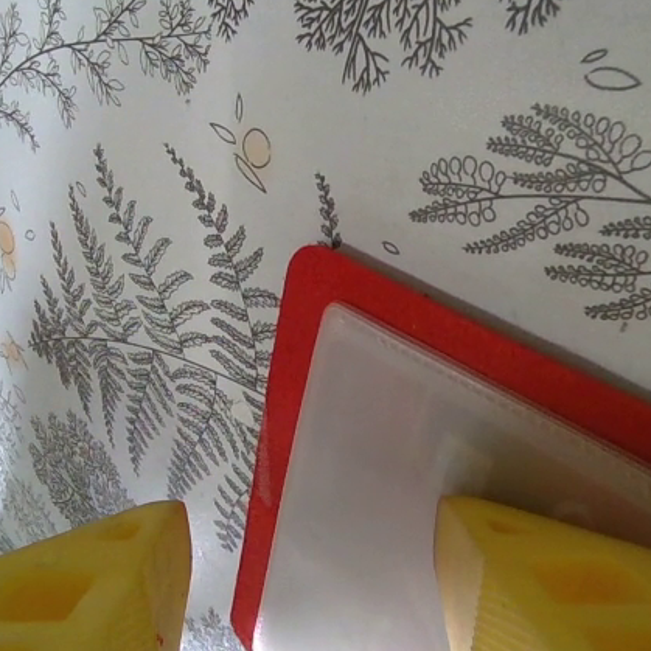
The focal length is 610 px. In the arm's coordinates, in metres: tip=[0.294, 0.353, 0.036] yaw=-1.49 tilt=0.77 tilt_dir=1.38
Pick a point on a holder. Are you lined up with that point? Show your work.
Holder: at (378, 437)
Going straight down, the gripper lands at: (383, 479)
Offset right in the image ≈ 0.000 m
Offset up in the image ≈ 0.007 m
Image right, in the arm's axes = (cos(yaw), sin(yaw)) = (cos(-1.49), sin(-1.49)) = (0.081, -0.997)
Image up, in the arm's axes = (-sin(yaw), cos(yaw)) = (0.997, 0.081)
Move = offset right · image right + offset up · image up = 0.000 · (0.081, -0.997) + 0.007 · (0.997, 0.081) = (0.007, 0.001) m
Target = tip + move = (0.294, 0.353) + (0.007, 0.001) = (0.301, 0.354) m
Length of the move = √(0.007² + 0.001²) = 0.007 m
Lined up (within 0.02 m)? 0.007 < 0.02, so yes
